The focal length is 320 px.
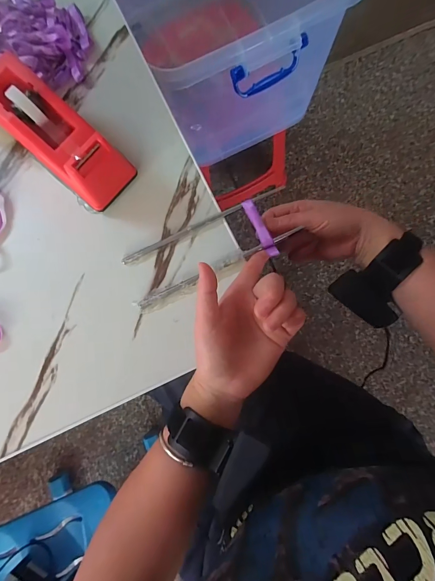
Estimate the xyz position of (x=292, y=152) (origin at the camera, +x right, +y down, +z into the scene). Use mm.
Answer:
(250, -462, 1076)

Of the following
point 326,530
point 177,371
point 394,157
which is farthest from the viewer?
point 394,157

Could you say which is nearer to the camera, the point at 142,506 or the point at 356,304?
the point at 142,506

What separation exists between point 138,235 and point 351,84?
112.3 centimetres

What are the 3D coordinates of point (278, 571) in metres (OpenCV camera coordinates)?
(0.040, 0.182, 0.209)

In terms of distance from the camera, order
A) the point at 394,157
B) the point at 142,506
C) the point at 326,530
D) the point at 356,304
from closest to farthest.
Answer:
the point at 326,530
the point at 142,506
the point at 356,304
the point at 394,157

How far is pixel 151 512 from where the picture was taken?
25.3 cm

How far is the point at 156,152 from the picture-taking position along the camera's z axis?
1.172ft

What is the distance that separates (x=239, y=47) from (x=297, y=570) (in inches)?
20.44

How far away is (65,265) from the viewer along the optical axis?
0.343 m

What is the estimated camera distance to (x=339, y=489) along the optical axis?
230 mm

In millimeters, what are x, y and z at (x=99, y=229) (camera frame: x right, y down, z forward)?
(-126, -66, 344)

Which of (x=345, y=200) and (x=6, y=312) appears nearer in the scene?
(x=6, y=312)

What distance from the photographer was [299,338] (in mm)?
991

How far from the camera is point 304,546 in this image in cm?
21.5

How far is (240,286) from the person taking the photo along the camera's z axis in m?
0.300

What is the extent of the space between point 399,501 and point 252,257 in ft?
0.715

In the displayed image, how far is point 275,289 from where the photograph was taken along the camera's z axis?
0.266 metres

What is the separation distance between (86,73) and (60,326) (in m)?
0.292

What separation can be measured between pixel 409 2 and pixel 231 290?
148.9 cm

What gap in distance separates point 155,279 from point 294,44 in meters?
0.349

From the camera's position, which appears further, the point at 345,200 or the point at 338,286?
the point at 345,200

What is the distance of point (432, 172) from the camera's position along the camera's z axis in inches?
40.36
